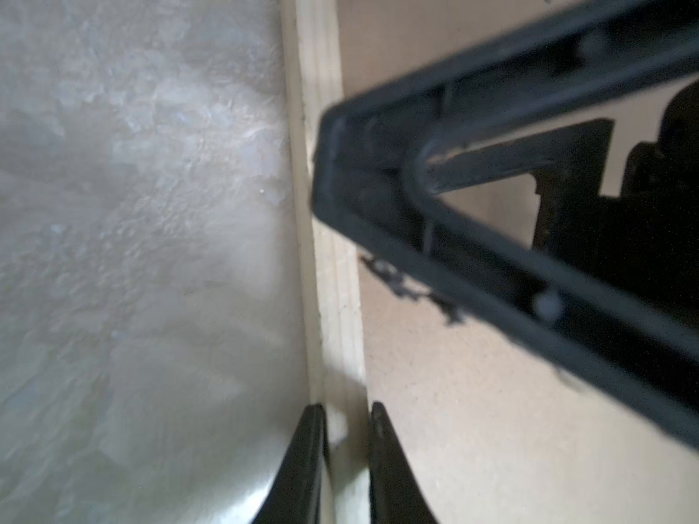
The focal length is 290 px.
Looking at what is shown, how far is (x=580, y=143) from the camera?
9.1 cm

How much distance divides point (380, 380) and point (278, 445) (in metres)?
0.040

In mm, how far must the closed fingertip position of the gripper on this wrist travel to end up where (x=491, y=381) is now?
75

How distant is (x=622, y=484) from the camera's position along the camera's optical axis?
16.9cm

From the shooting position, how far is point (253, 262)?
0.318 feet

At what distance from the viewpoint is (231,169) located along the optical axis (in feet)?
0.312

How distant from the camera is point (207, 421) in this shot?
0.299ft

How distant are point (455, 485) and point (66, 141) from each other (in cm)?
17.4

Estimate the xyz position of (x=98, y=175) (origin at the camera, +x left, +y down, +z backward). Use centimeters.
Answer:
(7.1, -2.3, -8.2)

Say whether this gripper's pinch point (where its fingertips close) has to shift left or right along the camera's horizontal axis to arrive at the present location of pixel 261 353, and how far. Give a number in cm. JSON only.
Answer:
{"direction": "left", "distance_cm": 2.7}

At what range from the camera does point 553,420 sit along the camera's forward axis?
14.8 centimetres

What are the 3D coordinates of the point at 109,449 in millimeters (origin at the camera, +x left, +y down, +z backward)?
(67, 49, -82)

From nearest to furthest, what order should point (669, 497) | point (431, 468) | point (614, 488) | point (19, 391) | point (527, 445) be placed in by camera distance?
point (19, 391)
point (431, 468)
point (527, 445)
point (614, 488)
point (669, 497)

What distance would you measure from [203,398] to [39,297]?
50 mm

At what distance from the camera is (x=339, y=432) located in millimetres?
90

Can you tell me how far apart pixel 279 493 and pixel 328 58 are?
114 millimetres

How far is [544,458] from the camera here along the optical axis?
0.475 feet

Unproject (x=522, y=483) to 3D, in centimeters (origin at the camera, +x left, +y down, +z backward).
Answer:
(-7.9, 9.5, -13.8)

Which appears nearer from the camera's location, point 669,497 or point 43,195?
point 43,195

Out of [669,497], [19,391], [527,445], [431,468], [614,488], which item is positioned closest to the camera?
[19,391]

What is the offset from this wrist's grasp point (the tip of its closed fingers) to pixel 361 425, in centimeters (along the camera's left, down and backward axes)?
(-0.6, -0.1, 0.3)

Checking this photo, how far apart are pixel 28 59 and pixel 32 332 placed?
0.224 ft

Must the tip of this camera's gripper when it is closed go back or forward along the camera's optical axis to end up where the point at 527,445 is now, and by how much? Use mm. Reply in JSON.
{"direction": "forward", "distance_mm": 45}

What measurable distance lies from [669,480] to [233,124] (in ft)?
0.990

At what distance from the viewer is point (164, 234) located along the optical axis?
88 millimetres

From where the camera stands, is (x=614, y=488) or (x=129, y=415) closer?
(x=129, y=415)
